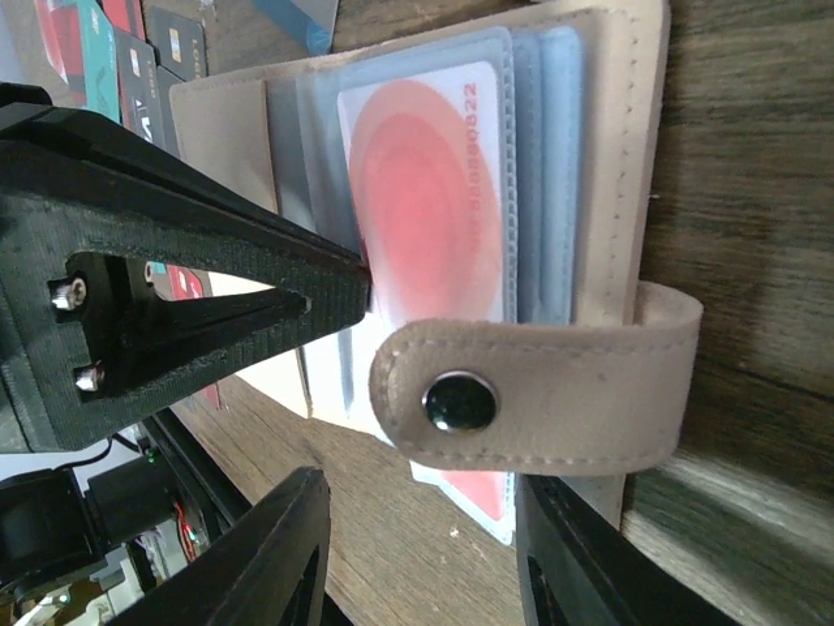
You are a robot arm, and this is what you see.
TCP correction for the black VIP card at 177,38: 9.3 cm to the left / 8.5 cm up
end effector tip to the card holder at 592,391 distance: 4.5 cm
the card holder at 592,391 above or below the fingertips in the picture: above
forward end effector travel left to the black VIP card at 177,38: 14.3 cm
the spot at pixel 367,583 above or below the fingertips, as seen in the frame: below
